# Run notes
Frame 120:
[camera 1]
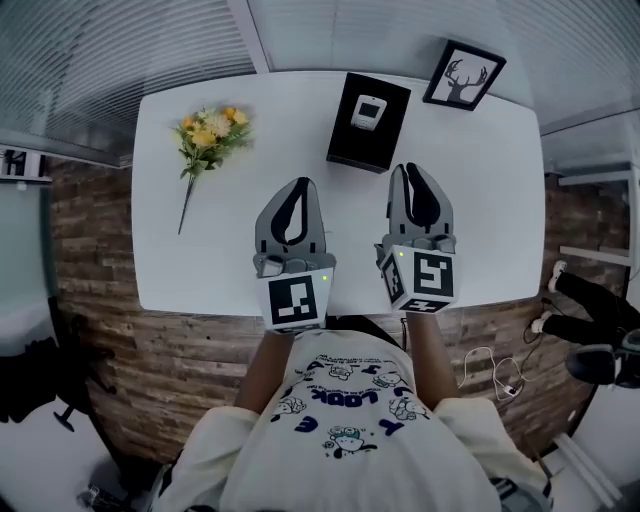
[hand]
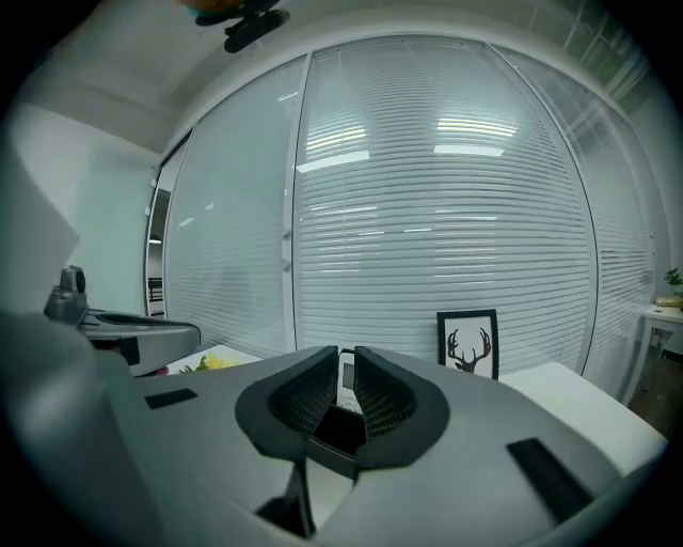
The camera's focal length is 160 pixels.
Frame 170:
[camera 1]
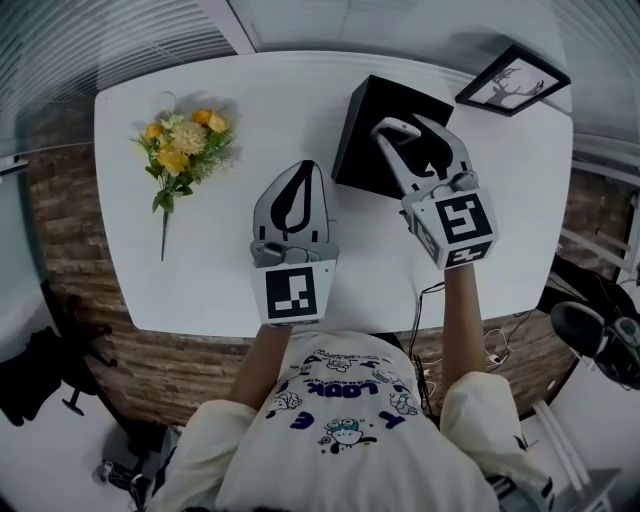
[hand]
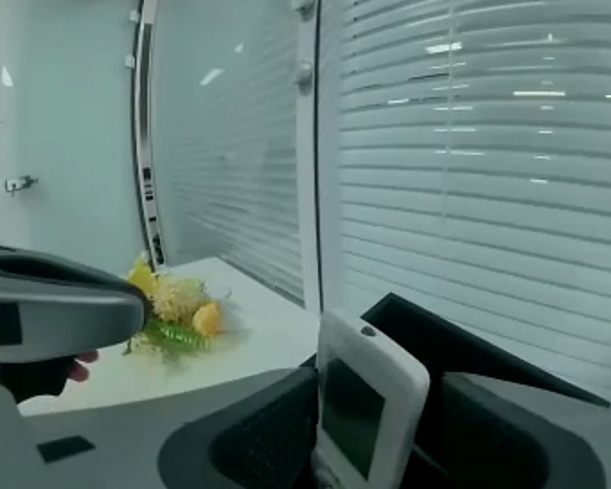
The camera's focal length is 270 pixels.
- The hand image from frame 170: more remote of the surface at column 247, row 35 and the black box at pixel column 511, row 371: The surface at column 247, row 35.
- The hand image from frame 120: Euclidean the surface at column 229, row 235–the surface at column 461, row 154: 34.8 inches.
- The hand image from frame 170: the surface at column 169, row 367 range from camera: 12.7 inches.
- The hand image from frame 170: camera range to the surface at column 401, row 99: 10.1 inches.
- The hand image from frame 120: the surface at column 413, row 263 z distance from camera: 16.1 inches.
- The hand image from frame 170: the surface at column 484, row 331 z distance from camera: 9.4 inches.
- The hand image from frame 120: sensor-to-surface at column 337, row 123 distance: 18.4 inches.
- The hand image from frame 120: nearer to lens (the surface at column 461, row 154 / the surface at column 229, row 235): The surface at column 461, row 154.
